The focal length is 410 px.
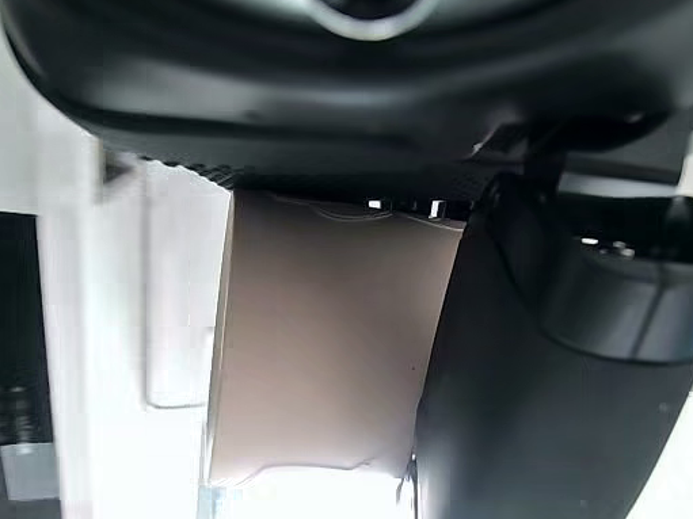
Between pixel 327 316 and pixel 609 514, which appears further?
pixel 327 316

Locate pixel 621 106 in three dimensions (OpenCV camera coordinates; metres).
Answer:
(0.036, -0.020, 0.052)

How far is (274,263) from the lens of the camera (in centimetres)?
9.6

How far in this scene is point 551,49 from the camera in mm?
47

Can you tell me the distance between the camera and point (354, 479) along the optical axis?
9.4 cm

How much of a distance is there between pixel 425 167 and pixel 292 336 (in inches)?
1.93

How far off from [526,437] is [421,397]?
0.091ft

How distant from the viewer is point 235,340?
0.304 feet

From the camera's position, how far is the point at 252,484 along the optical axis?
0.097m

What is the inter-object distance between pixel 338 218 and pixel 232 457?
59 millimetres

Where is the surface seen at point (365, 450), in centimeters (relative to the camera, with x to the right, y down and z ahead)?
(0.4, 4.4, 9.3)

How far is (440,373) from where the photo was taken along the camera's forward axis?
0.259ft

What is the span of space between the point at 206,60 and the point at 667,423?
8.3 centimetres

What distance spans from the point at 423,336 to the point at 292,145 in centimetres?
5.2

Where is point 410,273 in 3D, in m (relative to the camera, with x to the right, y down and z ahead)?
(0.015, 0.003, 0.098)

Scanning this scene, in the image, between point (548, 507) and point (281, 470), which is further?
point (281, 470)

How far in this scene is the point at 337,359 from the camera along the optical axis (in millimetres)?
95

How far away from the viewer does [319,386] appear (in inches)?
3.70

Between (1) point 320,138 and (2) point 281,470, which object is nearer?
(1) point 320,138

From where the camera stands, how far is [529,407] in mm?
61
